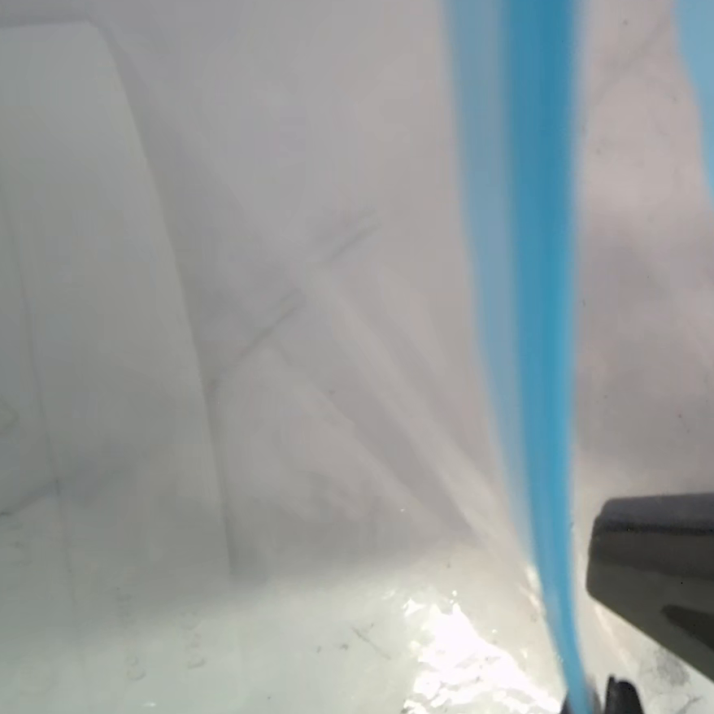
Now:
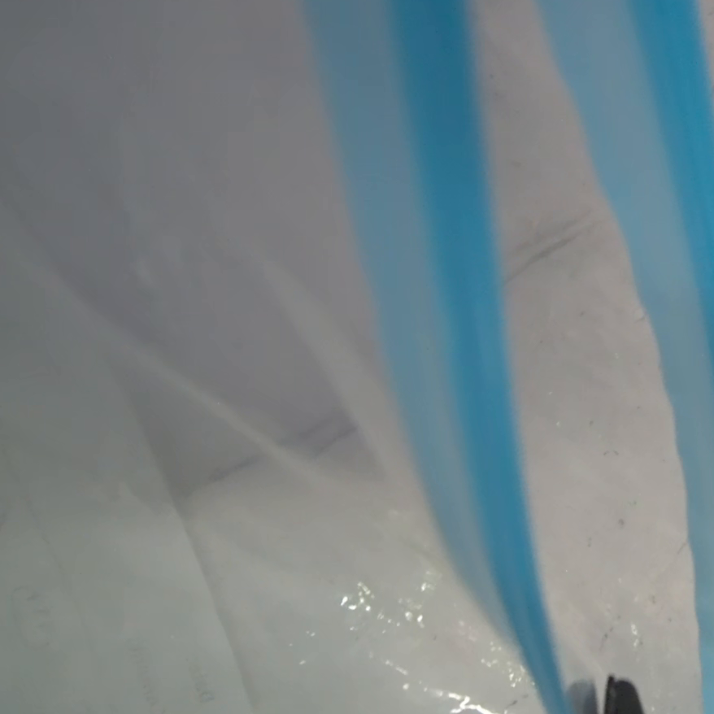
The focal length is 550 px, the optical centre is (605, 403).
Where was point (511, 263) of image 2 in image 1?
[314, 257]
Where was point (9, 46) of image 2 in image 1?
out of view
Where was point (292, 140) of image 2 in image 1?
[18, 133]
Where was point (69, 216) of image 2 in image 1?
out of view
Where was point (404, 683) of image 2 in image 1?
out of view
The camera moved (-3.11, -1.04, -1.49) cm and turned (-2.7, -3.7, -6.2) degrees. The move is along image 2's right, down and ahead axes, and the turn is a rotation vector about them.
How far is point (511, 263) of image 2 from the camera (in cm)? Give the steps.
In image 1: (314, 257)
Lens distortion: small, but non-square pixels can throw off triangulation
Depth by eye ≈ 14.8 cm
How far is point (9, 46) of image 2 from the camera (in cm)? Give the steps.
In image 1: out of view, so can't triangulate
Depth by eye ≈ 11.6 cm
